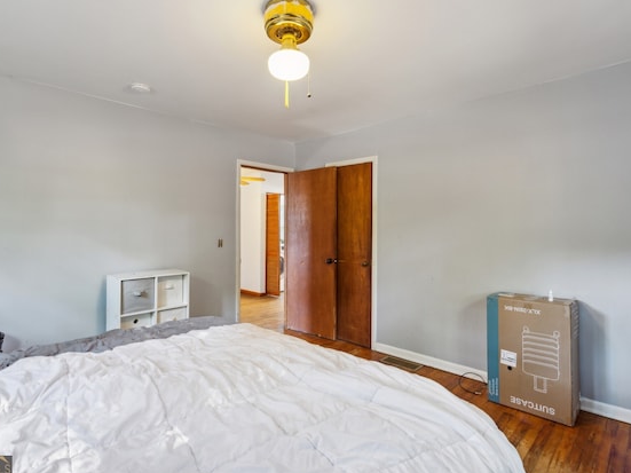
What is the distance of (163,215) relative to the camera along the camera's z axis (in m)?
3.30

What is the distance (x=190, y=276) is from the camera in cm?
352

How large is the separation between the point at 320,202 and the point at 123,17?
2.65 metres

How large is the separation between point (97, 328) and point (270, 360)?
2.23 m

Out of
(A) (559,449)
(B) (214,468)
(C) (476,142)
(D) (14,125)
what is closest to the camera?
(B) (214,468)

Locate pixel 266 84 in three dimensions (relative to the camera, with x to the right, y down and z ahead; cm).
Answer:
(-38, -118, 265)

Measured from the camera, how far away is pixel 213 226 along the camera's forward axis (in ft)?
12.1

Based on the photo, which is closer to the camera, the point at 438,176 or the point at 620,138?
the point at 620,138

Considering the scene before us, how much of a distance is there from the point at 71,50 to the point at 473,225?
3259 millimetres

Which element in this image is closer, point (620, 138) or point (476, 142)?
point (620, 138)

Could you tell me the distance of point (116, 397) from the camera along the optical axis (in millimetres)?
1121

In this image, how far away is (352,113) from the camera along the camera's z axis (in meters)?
3.37

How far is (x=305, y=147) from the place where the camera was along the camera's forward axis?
4439mm

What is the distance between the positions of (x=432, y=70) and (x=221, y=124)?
2.19 meters

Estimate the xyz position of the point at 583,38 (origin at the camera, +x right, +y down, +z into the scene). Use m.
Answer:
(1.59, -1.18, 2.08)

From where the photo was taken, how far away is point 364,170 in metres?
3.82

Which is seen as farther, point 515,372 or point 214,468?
point 515,372

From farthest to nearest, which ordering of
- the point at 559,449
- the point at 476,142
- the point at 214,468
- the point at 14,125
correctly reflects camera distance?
1. the point at 476,142
2. the point at 14,125
3. the point at 559,449
4. the point at 214,468

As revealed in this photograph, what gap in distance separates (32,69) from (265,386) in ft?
8.90

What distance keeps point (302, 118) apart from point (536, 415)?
3147 mm

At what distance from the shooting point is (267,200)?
6.91m

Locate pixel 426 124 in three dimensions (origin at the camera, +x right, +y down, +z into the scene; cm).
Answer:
(107, -108, 334)

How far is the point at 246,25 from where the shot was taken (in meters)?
1.89
